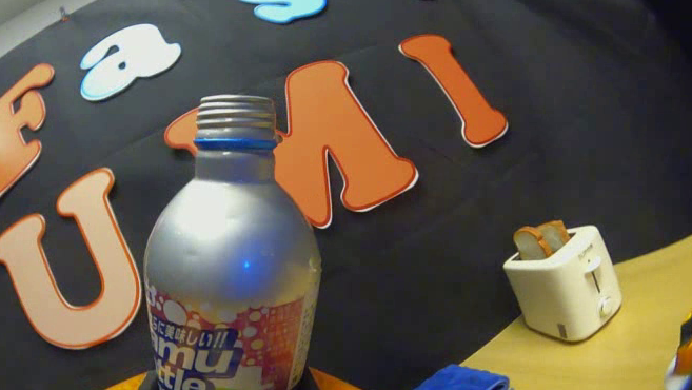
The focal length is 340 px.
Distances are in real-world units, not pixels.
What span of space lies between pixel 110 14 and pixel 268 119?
105.8 cm

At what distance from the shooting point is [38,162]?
45.7cm

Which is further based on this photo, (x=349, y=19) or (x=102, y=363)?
(x=349, y=19)

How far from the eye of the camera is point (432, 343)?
51.1cm

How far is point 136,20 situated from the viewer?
67.8 cm

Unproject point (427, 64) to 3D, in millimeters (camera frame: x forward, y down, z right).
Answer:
(614, -286, 181)

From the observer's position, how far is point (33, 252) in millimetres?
380

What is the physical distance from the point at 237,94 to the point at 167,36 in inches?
12.72

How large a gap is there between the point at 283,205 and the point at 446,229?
1.555 feet

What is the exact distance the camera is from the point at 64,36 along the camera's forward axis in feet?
2.100

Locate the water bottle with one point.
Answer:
(232,308)

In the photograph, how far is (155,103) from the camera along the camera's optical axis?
539 mm

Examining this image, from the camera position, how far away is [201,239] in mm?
83

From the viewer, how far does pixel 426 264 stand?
528 millimetres

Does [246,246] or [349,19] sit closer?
[246,246]

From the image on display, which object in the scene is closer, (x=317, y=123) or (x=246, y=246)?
(x=246, y=246)

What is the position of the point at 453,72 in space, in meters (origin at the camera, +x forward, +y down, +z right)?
(0.612, -0.271, 0.234)

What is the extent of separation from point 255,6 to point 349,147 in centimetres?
50.2
